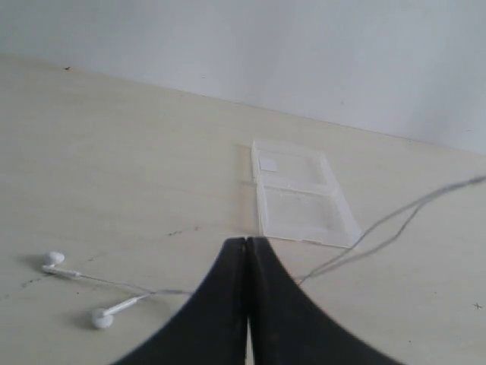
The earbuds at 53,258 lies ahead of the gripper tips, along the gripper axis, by 6.8 in.
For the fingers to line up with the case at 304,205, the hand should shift 3.0 in to the right.
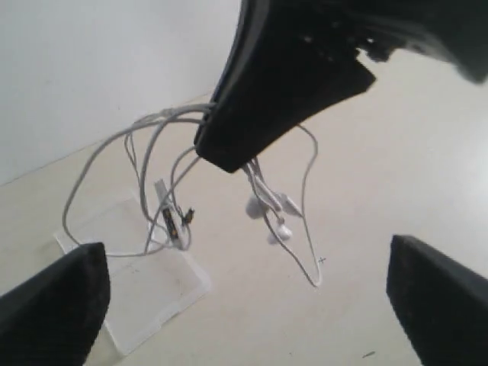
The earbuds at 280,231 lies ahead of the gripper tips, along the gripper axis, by 12.2 in.
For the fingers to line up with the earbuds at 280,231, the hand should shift 1.8 in to the right.
